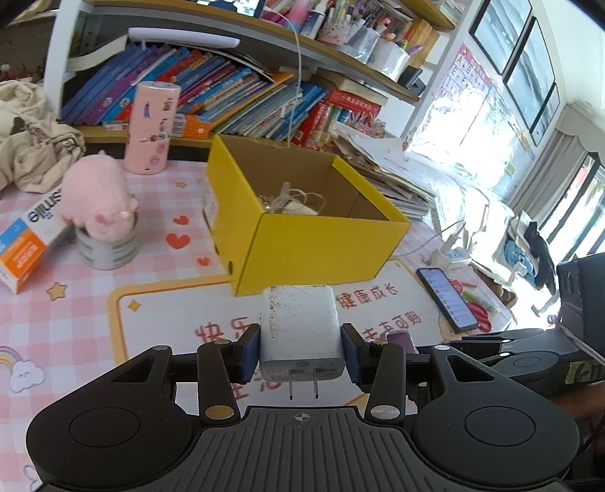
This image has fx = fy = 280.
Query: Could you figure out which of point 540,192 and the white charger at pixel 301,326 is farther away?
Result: point 540,192
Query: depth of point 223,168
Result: about 0.343 m
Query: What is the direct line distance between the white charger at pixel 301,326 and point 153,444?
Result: about 0.099 m
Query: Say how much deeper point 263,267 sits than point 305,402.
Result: about 0.055 m
